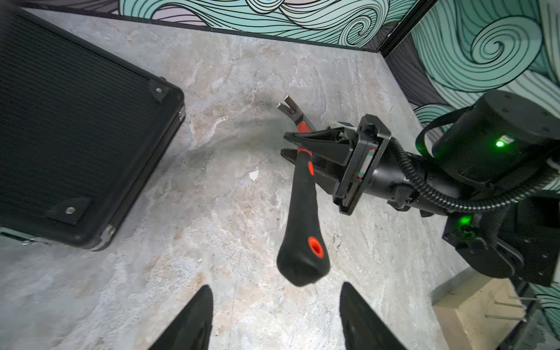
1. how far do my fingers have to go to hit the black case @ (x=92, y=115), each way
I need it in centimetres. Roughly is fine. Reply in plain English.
Using the gripper's own axes, the move from the fingertips to the black case is 21 centimetres left, 5 centimetres up and 17 centimetres forward.
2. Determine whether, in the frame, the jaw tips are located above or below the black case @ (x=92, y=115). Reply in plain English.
The jaw tips appear below the black case @ (x=92, y=115) in the frame.
